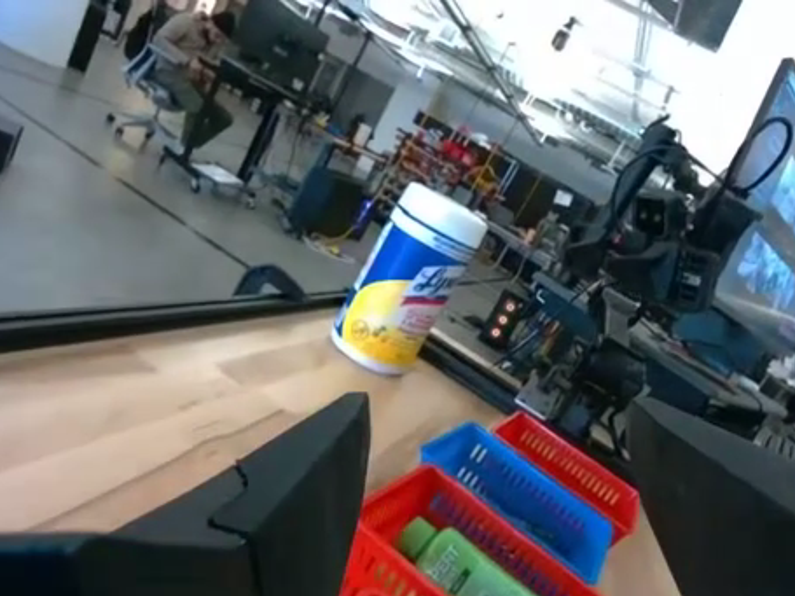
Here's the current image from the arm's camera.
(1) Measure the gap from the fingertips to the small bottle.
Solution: The Euclidean distance from the gripper fingertips to the small bottle is 26.7cm.
